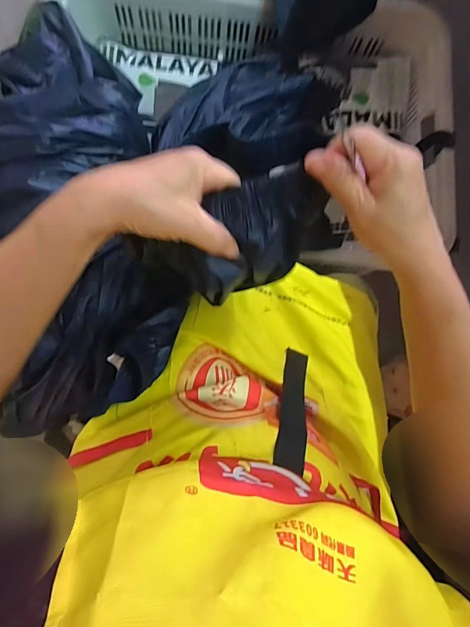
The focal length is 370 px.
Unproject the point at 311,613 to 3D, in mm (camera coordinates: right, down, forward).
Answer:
(41, 162, 197)

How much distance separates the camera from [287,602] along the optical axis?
191 millimetres

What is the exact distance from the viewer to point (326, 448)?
414 mm

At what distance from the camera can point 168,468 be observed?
0.281 meters

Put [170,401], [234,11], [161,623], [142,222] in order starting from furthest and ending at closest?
[234,11] > [170,401] > [142,222] > [161,623]

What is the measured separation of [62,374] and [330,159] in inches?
17.90

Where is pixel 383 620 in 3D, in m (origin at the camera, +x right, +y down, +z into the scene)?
(0.087, 0.180, 0.214)

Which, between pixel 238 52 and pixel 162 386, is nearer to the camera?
pixel 162 386

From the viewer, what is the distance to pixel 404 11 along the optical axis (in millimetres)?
777

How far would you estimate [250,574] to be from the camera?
194mm

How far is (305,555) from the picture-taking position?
0.723ft

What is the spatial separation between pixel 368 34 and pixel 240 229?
838 millimetres

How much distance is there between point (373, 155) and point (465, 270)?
3.672ft

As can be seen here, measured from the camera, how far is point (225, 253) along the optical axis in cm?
28.7

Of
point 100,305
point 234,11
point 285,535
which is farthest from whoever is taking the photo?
point 234,11

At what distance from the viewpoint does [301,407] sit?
0.440 meters

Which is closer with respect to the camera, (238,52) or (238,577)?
(238,577)

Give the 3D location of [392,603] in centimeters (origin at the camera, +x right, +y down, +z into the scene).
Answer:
(9.5, 17.6, 22.1)

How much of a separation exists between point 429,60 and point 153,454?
0.925 meters

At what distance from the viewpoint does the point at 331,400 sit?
484mm

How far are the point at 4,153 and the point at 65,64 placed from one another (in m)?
0.315

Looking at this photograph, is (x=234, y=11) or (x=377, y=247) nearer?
(x=377, y=247)
